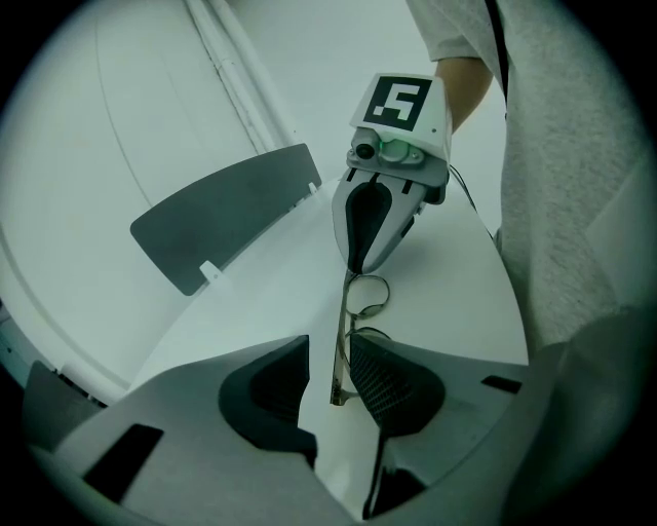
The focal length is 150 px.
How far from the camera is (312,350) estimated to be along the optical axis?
0.146 m

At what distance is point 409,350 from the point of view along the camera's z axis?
0.063 metres

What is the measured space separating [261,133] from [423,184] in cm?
74.9

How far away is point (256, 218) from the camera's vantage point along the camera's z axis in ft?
1.635

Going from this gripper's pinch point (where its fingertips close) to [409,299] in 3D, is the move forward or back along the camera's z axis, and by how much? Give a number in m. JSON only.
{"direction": "forward", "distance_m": 0.040}

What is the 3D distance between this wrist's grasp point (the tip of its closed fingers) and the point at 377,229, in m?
0.100

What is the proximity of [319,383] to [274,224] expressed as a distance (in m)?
0.549

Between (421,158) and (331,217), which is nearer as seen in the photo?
(421,158)

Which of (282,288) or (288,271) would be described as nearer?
(282,288)

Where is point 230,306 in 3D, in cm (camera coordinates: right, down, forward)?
(-18.7, 8.6, 26.1)

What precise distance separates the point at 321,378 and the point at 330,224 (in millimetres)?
318

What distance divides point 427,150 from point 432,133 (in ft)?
0.075

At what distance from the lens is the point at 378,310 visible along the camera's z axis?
0.508ft

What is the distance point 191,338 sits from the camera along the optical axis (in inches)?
8.99

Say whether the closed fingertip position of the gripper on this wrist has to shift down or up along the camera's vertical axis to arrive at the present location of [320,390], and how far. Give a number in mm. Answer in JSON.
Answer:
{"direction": "down", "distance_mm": 58}

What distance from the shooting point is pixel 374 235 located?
147 mm

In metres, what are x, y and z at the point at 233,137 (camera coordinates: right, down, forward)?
(-0.415, -0.542, 0.505)

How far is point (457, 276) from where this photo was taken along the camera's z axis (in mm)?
142

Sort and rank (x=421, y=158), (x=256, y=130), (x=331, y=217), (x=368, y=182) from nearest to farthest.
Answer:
(x=421, y=158) < (x=368, y=182) < (x=331, y=217) < (x=256, y=130)

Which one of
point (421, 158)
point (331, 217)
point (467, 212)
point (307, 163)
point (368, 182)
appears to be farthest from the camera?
point (307, 163)

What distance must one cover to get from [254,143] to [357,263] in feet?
2.593

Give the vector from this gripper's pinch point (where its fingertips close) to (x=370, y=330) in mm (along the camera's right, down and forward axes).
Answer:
(32, 14, 32)

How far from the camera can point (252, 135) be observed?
0.552m

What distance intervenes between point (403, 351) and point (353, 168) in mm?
179

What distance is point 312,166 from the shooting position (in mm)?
741

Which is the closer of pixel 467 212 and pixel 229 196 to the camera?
pixel 467 212

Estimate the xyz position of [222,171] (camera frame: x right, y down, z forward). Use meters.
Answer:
(-0.324, -0.276, 0.379)
